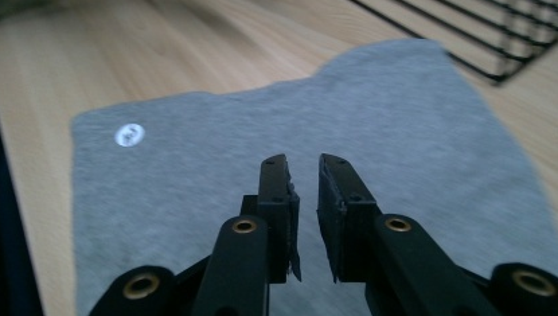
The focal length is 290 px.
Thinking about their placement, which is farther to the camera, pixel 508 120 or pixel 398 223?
pixel 508 120

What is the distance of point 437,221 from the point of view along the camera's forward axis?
0.502 ft

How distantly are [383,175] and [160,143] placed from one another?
0.457 feet

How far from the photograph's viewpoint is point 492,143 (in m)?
0.180

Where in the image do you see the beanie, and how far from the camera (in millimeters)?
(195,172), 174 millimeters

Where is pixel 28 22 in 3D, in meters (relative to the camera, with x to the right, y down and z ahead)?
(-0.238, -0.129, 0.276)

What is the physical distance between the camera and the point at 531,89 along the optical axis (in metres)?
0.205

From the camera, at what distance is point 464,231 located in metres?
0.150

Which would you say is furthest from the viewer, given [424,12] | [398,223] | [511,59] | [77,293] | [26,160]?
[424,12]

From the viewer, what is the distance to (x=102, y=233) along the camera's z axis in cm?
15.6

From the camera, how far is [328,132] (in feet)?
0.617

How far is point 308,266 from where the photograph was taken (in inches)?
5.58

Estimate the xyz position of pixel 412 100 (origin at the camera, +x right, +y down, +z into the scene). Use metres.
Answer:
(0.093, -0.040, 0.203)

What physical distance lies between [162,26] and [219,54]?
7.4cm

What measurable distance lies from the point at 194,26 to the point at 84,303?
230 millimetres

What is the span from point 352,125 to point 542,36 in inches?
7.45

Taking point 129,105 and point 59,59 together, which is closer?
point 129,105

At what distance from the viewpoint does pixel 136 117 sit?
0.201m
